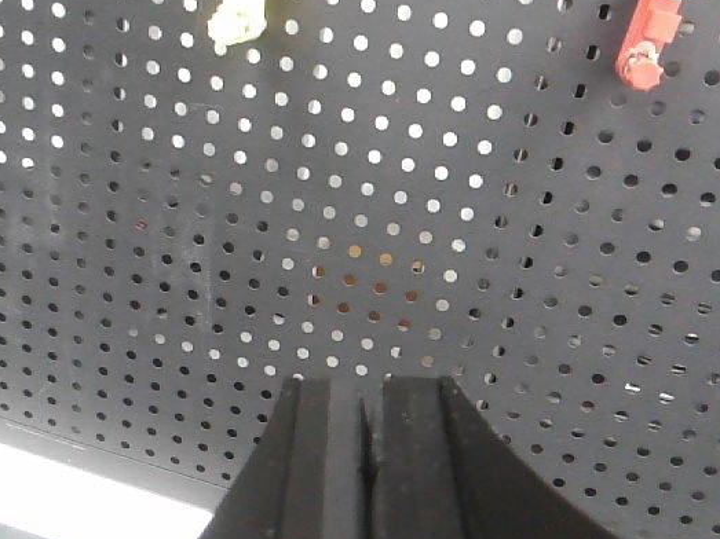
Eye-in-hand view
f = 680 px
**Which one's further back, the surface at (371, 469) or the surface at (236, 48)?
1) the surface at (371, 469) 2) the surface at (236, 48)**
2

**Where along the depth axis is the surface at (373, 488), counting from the camera?
1) 127 mm 2) 37 mm 3) 56 mm 4) 84 mm**
4

**i need the depth for the surface at (212, 279)
1) 1434 mm 2) 2859 mm 3) 720 mm 4) 361 mm**
4

**What distance separates the surface at (260, 374) from the camera?
1) 116 mm 2) 376 mm 3) 209 mm 4) 676 mm**
2

